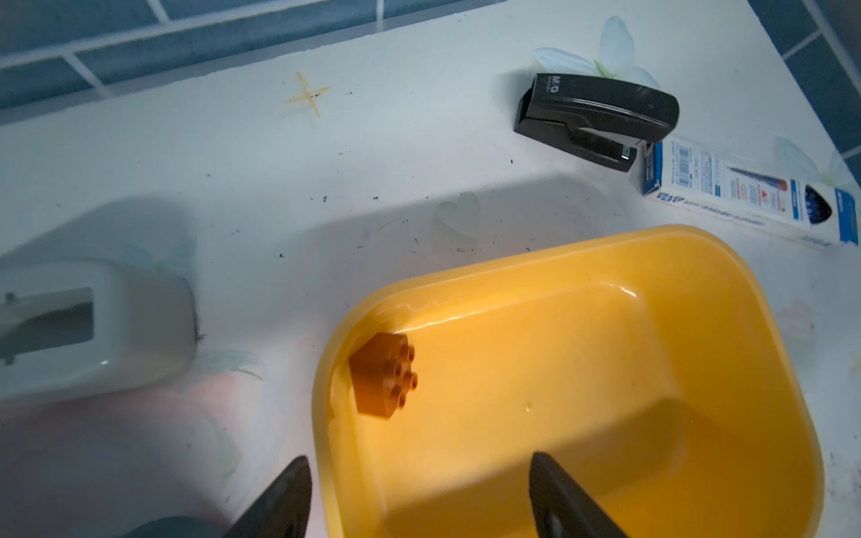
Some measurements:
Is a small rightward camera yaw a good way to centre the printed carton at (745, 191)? yes
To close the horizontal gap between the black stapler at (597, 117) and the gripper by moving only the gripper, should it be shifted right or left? right
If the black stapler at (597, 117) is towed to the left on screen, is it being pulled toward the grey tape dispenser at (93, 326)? yes
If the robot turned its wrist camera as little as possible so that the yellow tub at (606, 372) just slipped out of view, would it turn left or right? left
